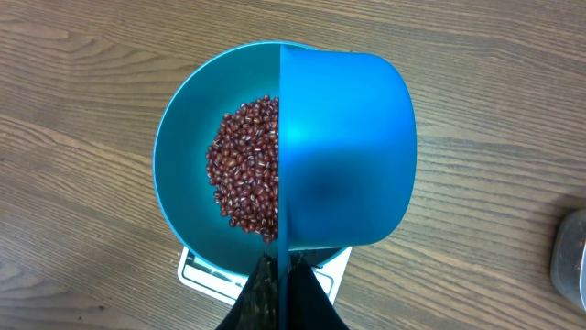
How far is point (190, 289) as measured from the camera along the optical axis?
30.2cm

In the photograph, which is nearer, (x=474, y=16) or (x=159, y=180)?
(x=159, y=180)

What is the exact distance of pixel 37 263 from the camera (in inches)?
13.05

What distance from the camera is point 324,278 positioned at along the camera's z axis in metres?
0.27

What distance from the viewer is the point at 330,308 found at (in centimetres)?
6.2

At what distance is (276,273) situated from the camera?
78 millimetres

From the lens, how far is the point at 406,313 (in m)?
0.27

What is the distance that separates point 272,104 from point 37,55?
32.8 cm

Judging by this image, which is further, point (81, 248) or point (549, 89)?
point (81, 248)

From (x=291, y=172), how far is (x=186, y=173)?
18.2 centimetres

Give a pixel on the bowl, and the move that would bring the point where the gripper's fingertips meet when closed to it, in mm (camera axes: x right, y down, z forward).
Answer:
(184, 174), offset (-88, -25, 152)

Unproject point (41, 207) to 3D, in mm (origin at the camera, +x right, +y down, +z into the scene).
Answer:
(-288, 51, 340)

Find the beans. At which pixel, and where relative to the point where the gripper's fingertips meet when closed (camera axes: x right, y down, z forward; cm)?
(243,170), offset (-4.0, -2.9, 15.7)

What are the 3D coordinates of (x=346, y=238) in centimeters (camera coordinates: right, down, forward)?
(1.9, 2.5, 10.0)

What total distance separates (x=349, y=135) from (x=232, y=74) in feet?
0.57

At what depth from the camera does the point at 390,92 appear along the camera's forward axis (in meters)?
0.10

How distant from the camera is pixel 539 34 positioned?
0.29 metres

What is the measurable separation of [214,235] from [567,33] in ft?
1.23

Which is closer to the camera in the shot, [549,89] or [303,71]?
[303,71]

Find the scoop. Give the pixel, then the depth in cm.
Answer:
(343, 148), 9.0 cm
